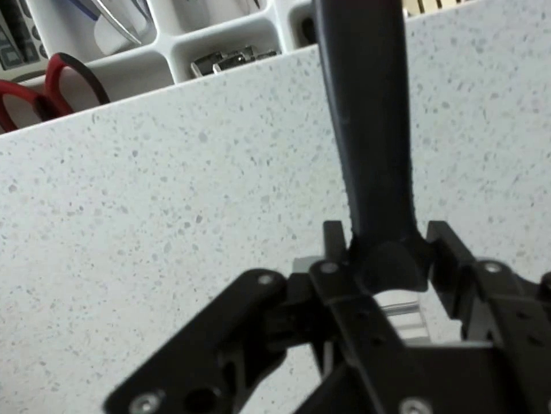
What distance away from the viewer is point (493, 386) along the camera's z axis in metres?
0.082

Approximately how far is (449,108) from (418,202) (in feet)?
0.184

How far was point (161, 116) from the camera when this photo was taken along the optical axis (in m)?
0.244

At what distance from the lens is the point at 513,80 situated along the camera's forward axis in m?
0.221

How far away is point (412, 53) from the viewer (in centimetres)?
22.2

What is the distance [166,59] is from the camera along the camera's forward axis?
35.0 cm

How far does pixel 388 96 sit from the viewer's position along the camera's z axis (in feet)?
0.419

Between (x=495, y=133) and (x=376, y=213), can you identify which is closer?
(x=376, y=213)

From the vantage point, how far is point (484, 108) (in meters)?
0.226

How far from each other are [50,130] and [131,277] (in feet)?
0.322

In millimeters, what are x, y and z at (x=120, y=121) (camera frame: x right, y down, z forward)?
(-87, -48, 246)

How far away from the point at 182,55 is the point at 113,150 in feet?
0.439

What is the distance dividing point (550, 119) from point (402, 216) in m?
0.146

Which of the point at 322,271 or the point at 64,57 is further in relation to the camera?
the point at 64,57

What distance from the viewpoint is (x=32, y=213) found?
0.267 m

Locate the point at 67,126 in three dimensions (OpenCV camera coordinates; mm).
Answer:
(-118, -46, 250)

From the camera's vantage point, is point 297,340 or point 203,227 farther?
point 203,227

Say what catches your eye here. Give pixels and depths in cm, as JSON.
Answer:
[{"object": "spreader", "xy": [372, 132], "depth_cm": 13.2}]
